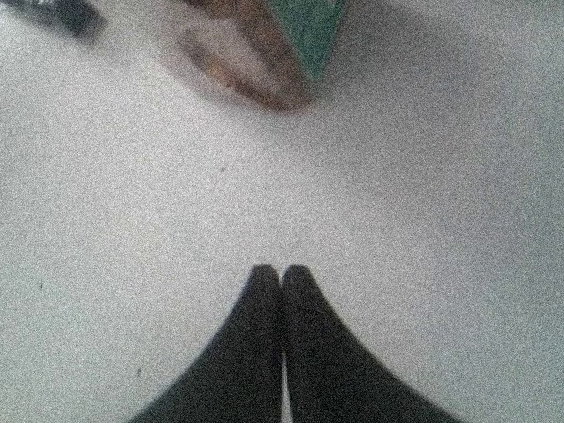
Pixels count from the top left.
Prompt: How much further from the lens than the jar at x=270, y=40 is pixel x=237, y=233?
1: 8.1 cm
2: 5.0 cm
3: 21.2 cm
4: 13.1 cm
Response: 1

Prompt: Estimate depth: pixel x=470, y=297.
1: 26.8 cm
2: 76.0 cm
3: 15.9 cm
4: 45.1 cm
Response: 1

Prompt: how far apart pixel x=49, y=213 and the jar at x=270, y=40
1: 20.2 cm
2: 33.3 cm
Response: 1

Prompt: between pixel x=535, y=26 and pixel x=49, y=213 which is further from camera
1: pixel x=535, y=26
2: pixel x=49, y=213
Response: 2

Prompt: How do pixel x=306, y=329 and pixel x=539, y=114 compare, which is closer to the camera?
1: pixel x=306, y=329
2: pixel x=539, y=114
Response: 1

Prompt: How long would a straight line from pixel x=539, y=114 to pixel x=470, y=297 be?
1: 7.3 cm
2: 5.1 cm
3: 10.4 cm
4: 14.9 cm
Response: 3

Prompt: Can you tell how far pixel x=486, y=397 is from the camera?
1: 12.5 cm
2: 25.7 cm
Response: 2

